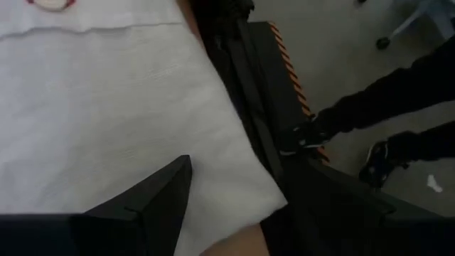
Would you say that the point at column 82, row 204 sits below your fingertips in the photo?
yes
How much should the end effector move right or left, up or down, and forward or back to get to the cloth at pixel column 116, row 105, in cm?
left by 6.6 centimetres, up by 2.8 centimetres, forward by 1.4 centimetres
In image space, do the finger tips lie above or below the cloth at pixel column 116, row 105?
below
